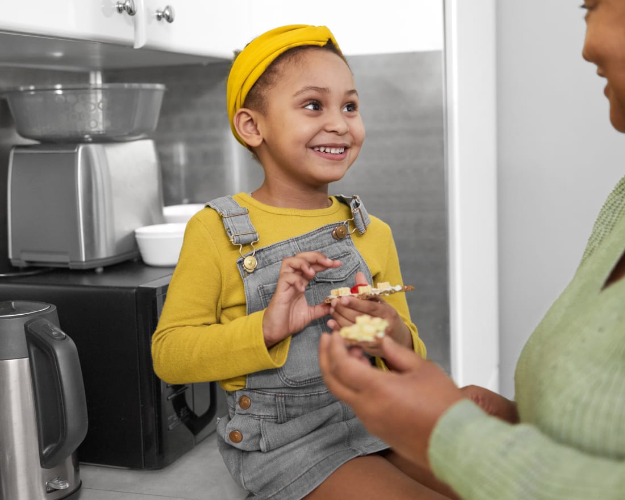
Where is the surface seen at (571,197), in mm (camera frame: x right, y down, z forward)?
(653, -132, 1855)

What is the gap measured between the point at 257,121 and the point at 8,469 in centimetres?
62

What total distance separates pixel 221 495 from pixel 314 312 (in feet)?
1.20

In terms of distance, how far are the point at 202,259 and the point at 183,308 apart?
71 millimetres

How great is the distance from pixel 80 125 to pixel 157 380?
0.51 meters

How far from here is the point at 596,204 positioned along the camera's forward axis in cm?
183

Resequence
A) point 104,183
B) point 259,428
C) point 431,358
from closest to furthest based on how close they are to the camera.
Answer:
point 259,428
point 104,183
point 431,358

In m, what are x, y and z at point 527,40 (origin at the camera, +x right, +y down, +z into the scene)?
(0.54, -0.53, 1.85)

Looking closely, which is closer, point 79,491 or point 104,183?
point 79,491

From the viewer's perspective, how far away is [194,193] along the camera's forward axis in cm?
181

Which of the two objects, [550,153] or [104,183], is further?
[550,153]

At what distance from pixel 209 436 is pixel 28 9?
0.80 meters

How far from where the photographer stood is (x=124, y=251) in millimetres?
1429

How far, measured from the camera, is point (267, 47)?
3.41ft

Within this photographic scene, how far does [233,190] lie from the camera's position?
1770 millimetres

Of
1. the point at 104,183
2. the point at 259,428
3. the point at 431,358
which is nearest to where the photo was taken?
the point at 259,428

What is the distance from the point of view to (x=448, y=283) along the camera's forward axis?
5.23 feet

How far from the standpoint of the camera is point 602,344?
0.57m

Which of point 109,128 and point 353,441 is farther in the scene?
point 109,128

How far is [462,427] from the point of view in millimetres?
556

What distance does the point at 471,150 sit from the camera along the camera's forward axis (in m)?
1.61

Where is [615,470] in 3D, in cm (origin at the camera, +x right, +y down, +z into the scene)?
(21, 15, 51)

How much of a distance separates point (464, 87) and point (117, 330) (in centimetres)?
86
